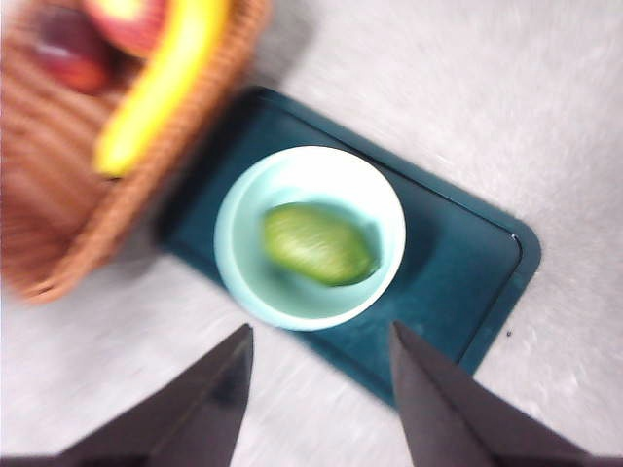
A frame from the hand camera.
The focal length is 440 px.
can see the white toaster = No.
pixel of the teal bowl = 292,303
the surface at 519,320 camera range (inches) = 12.0
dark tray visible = Yes.
